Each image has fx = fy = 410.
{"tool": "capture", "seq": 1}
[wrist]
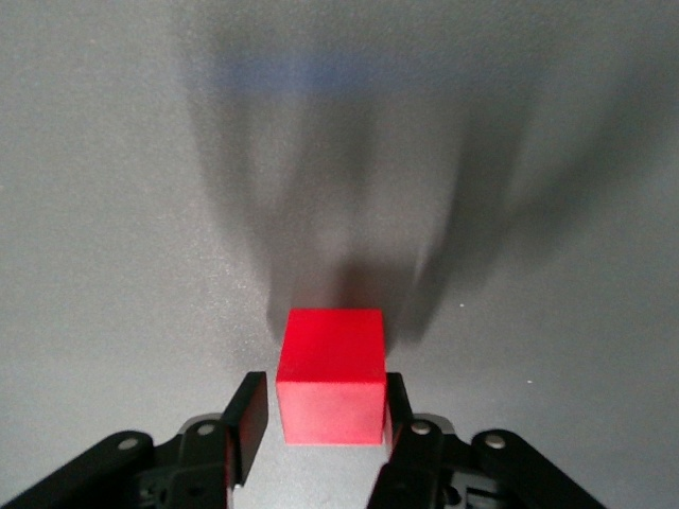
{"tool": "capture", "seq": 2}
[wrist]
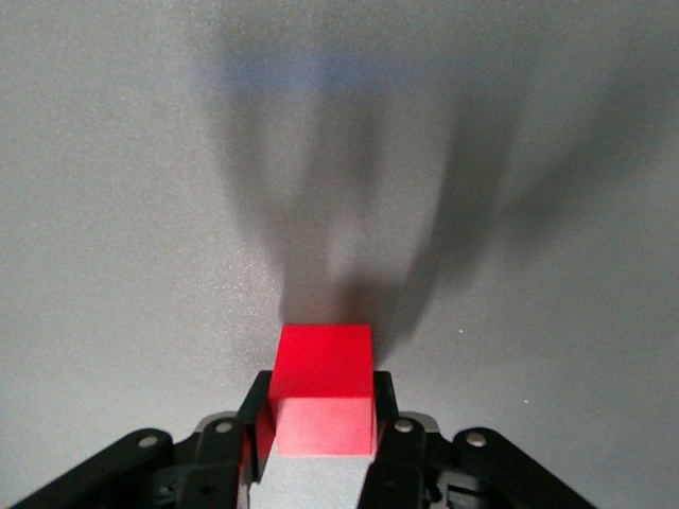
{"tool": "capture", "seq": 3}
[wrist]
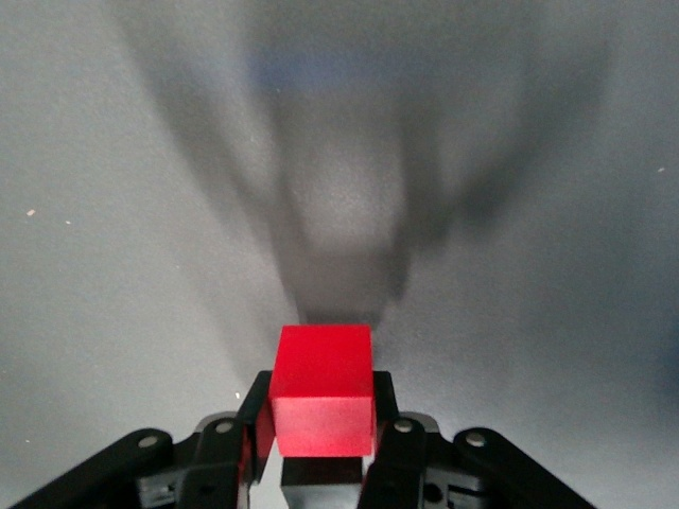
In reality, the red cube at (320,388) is 35 mm wide.
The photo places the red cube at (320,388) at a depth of 139 mm.
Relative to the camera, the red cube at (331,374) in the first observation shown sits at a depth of 133 mm.
